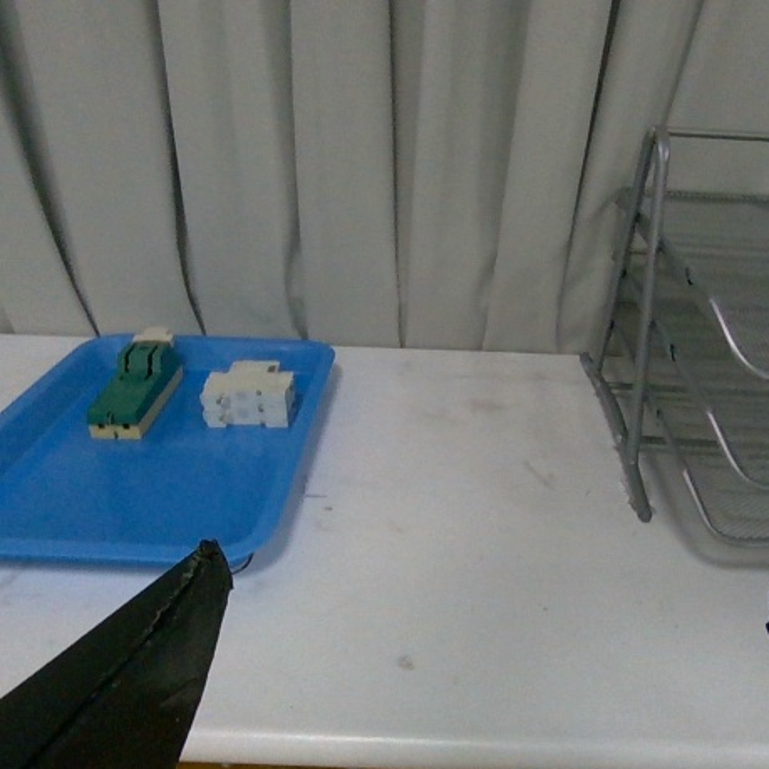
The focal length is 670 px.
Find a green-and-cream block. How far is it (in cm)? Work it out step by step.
Pixel: (136, 386)
Opposite edges: (115, 377), (165, 404)
Apparent span = √((165 - 115)² + (404 - 377)²) = 57 px
Real span ≈ 5.1 cm
Distance = focal length · real span / apparent span = 670 · 5.1 / 57 = 59.9 cm
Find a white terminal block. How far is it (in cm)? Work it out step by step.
Pixel: (248, 397)
Opposite edges: (201, 394), (294, 394)
Apparent span = 294 - 201 = 93 px
Real span ≈ 8.1 cm
Distance = focal length · real span / apparent span = 670 · 8.1 / 93 = 58.4 cm
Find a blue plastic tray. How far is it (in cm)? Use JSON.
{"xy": [10, 505], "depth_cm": 50.8}
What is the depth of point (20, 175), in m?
0.642
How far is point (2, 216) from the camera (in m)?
0.665
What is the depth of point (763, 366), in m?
0.391
